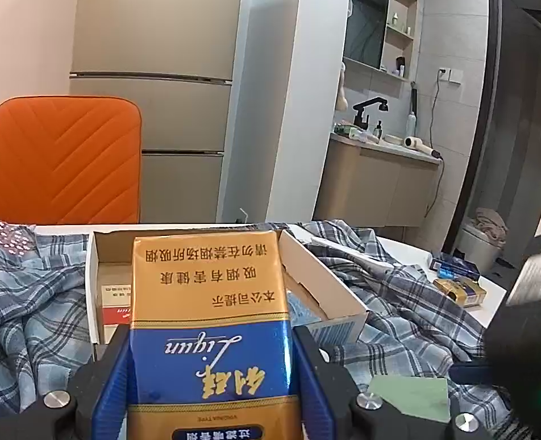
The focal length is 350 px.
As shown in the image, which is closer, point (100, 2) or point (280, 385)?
point (280, 385)

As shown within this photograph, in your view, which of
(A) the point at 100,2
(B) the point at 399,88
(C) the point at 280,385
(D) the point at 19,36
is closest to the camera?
(C) the point at 280,385

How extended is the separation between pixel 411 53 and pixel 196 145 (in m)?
1.679

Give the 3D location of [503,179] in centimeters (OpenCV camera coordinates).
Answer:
(220.3, -40.0, 271.8)

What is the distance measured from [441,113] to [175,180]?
5.578ft

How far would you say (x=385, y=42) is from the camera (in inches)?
72.77

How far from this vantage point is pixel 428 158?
1.725 m

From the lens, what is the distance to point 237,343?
100 mm

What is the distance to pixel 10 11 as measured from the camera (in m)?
0.973

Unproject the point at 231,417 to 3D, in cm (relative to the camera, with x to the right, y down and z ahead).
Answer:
(-0.9, 5.7, 8.9)

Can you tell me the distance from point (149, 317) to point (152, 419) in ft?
0.103

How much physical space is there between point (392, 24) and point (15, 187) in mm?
2099

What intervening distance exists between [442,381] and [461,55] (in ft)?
7.074

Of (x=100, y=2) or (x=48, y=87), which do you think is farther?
(x=48, y=87)

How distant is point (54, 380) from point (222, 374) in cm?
16.3

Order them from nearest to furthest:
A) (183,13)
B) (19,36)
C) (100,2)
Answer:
1. (100,2)
2. (183,13)
3. (19,36)

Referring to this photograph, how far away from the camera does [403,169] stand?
5.502ft

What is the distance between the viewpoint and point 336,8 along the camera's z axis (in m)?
1.220

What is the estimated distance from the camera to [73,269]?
32.3 cm

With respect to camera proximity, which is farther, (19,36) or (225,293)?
(19,36)

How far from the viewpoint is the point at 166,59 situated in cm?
95.9

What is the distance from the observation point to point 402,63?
195.6 cm

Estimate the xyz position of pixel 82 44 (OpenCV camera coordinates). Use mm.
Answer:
(-522, -530, 820)
